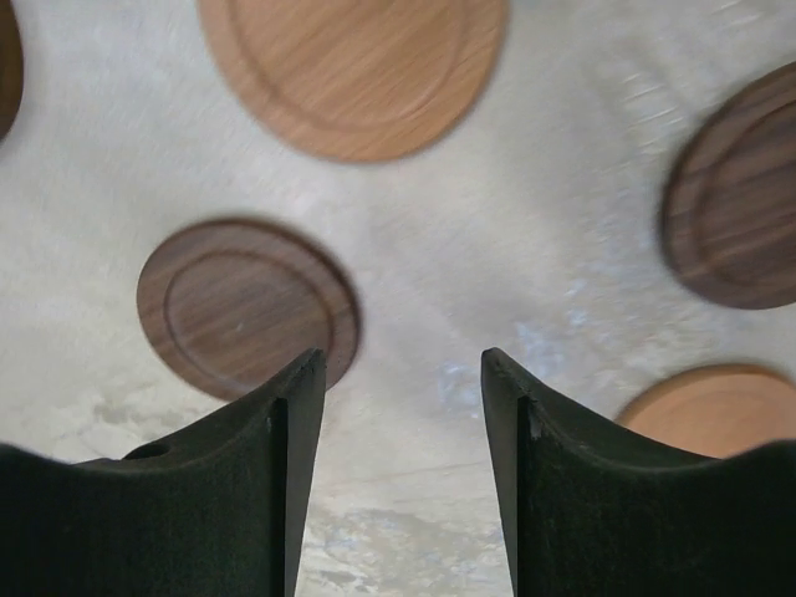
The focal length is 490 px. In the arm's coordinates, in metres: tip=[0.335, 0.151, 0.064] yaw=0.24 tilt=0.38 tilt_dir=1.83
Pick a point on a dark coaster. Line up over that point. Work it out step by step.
Dark coaster: pixel (728, 217)
Where the gripper would land: (404, 281)
Gap right in the image ≈ 0.114 m
Gap up in the image ≈ 0.030 m
Image right, in the arm's axes = (cos(yaw), sin(yaw)) = (cos(0.24), sin(0.24)) = (0.971, 0.238)
Image up, in the arm's axes = (-sin(yaw), cos(yaw)) = (-0.238, 0.971)
Move = gap right · image right + gap up · image up = 0.114 · (0.971, 0.238) + 0.030 · (-0.238, 0.971) = (0.104, 0.056) m
New position = tip + move = (0.335, 0.151) + (0.104, 0.056) = (0.439, 0.207) m
Distance to move = √(0.104² + 0.056²) = 0.118 m
Already lined up (within 0.02 m)? 0.118 ≥ 0.02, so no
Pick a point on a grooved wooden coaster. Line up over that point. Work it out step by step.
Grooved wooden coaster: pixel (355, 80)
Where the gripper would land: (404, 281)
Gap right in the image ≈ -0.015 m
Gap up in the image ≈ 0.074 m
Image right, in the arm's axes = (cos(yaw), sin(yaw)) = (cos(0.24), sin(0.24)) = (0.971, 0.238)
Image up, in the arm's axes = (-sin(yaw), cos(yaw)) = (-0.238, 0.971)
Move = gap right · image right + gap up · image up = -0.015 · (0.971, 0.238) + 0.074 · (-0.238, 0.971) = (-0.032, 0.068) m
New position = tip + move = (0.335, 0.151) + (-0.032, 0.068) = (0.303, 0.219) m
Distance to move = √((-0.032)² + 0.068²) = 0.075 m
Already lined up (within 0.02 m)? 0.075 ≥ 0.02, so no
